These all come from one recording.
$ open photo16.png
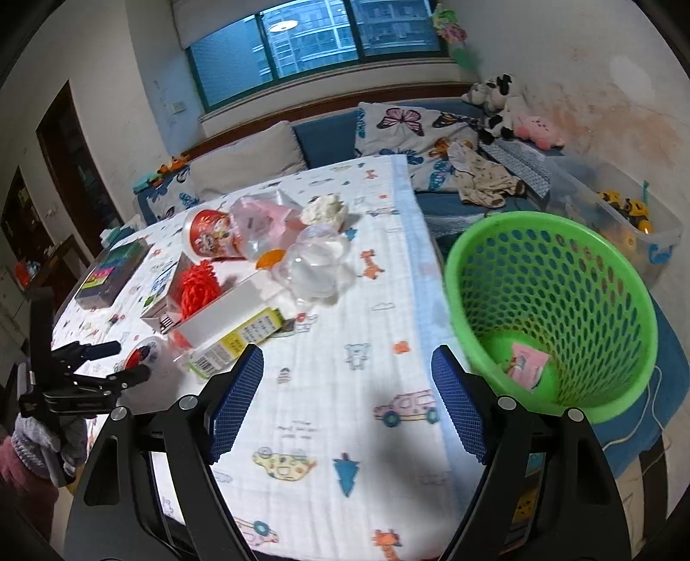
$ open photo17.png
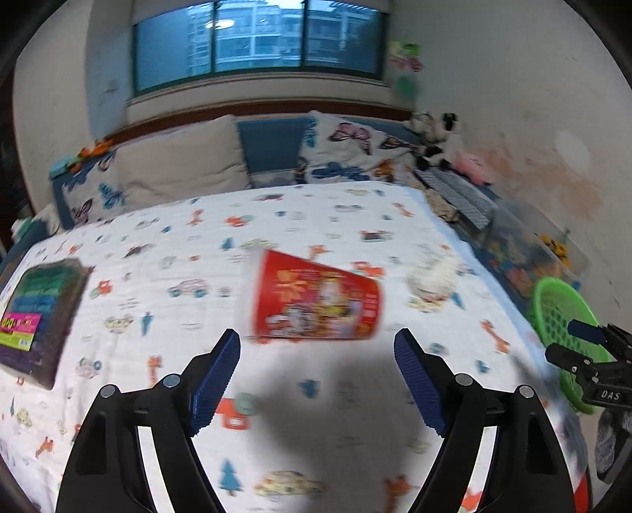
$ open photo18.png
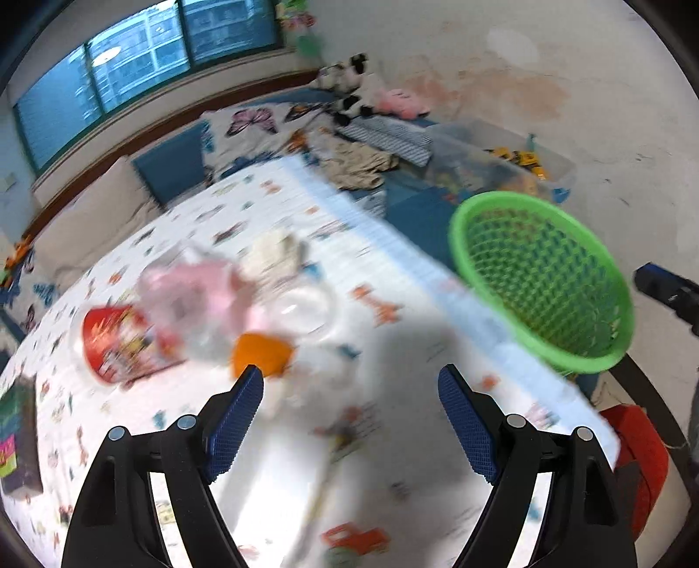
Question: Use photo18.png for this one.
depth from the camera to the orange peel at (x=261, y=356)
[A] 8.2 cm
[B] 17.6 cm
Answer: [B] 17.6 cm

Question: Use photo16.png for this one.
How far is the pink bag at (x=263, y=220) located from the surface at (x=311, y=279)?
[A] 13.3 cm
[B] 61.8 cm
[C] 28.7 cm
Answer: [A] 13.3 cm

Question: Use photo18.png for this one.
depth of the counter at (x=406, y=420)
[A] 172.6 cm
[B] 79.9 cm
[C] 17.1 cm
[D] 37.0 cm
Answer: [C] 17.1 cm

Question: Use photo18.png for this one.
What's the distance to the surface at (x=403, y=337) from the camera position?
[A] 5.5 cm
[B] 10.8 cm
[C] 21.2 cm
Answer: [C] 21.2 cm

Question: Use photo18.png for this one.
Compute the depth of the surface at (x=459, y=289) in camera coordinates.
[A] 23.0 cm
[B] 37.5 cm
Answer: [A] 23.0 cm

